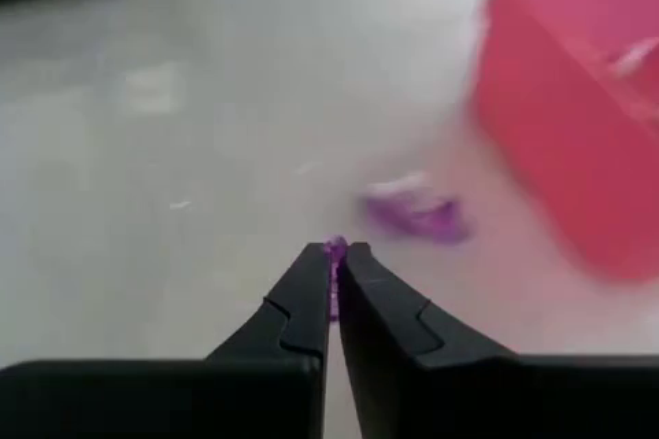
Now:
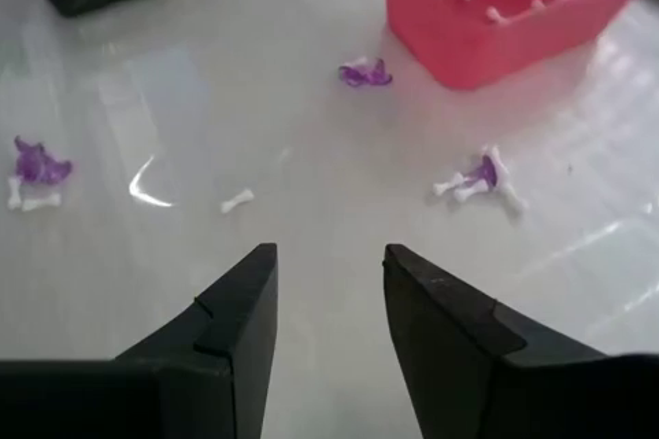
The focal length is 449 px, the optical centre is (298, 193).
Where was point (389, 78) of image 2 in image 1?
[465, 233]
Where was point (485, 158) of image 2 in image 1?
out of view
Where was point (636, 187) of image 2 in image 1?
out of view
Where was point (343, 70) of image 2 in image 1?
[373, 197]
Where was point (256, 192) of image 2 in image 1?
out of view
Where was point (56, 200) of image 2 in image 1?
out of view
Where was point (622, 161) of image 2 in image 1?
out of view
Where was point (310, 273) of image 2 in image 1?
out of view
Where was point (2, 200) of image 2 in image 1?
out of view
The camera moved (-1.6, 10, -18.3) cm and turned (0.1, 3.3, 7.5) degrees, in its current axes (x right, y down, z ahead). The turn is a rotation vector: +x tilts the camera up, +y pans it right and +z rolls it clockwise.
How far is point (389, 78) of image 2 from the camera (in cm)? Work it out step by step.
Same point in image 1: (465, 233)
Lens distortion: small
Without the rotation = (465, 233) rotated by (-0.1, -3.3, -7.5) degrees = (440, 213)
Disparity in y = 213 − 78 = 135 px
Pixels from centre = 213 − 193 = 20 px
Depth = (focal length × move down − pixels from centre × move ahead) ÷ disparity = (449 × 10 − 20 × (-18.3)) ÷ 135 = (4490 − (-366)) ÷ 135 = 4856 ÷ 135 = 36.0 cm
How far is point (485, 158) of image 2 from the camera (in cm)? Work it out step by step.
Same point in image 1: out of view, so can't triangulate
Depth ≈ 31.4 cm
